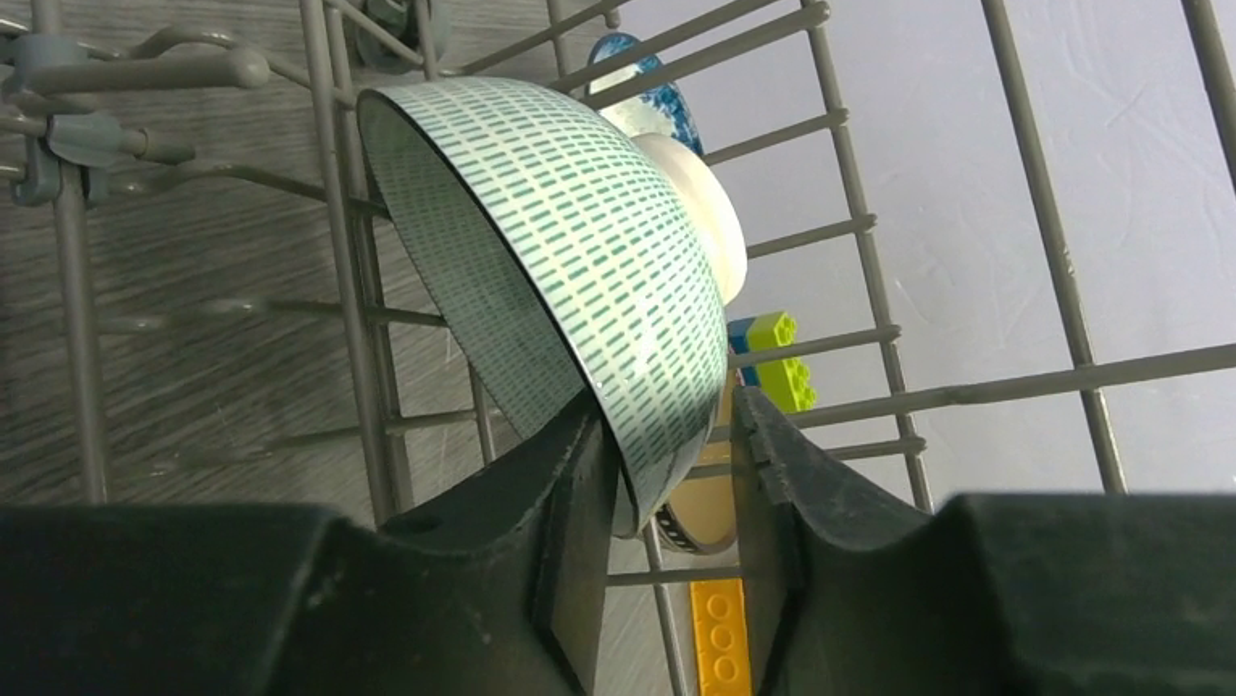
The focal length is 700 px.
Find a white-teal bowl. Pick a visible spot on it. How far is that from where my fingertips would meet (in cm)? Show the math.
Where the fingertips would meet: at (672, 396), depth ≈ 14.9 cm
White-teal bowl: at (549, 236), depth ≈ 11.7 cm
Ahead = object depth - fingertip depth = 11.7 - 14.9 = -3.2 cm
Right of the fingertips ≈ -2.0 cm
Down from the fingertips ≈ -3.1 cm
Straight-line distance = √(ahead² + right² + down²) = √((-3.2)² + (-2.0)² + (-3.1)²) = 4.9 cm
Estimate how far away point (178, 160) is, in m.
0.146
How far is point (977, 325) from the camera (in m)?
0.466
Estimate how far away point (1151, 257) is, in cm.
41.5
